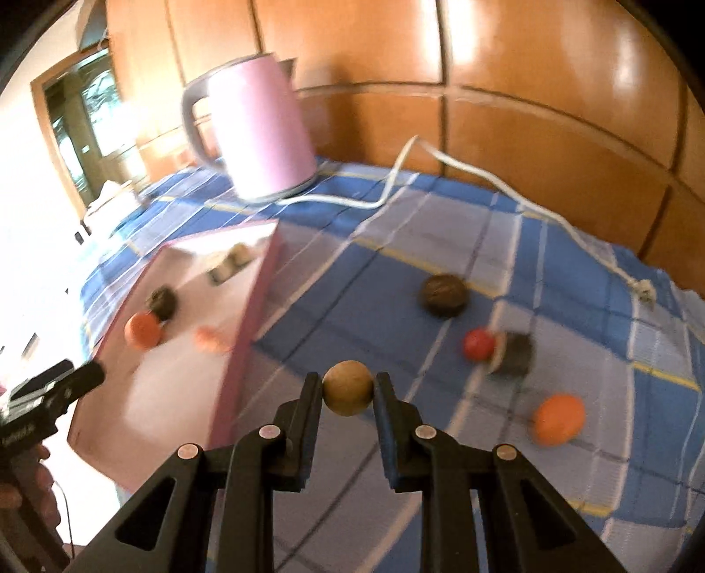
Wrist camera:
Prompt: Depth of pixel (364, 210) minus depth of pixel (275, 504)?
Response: Around 19.7 cm.

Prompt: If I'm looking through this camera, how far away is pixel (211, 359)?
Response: Around 20.8 cm.

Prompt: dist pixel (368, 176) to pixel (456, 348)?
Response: Around 31.9 cm.

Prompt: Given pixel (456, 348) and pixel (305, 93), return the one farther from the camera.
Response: Pixel (305, 93).

